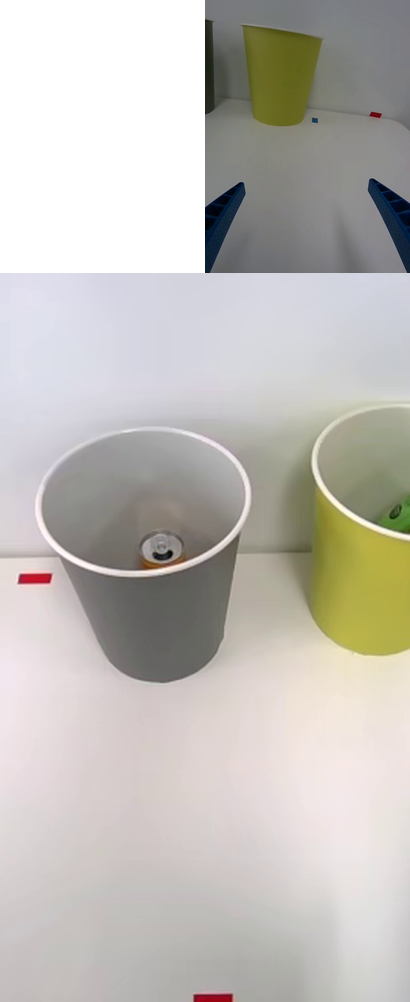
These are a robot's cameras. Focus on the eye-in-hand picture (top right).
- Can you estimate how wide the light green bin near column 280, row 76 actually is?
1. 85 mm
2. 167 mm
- 2.
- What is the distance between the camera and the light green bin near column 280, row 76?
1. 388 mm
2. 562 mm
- 1.
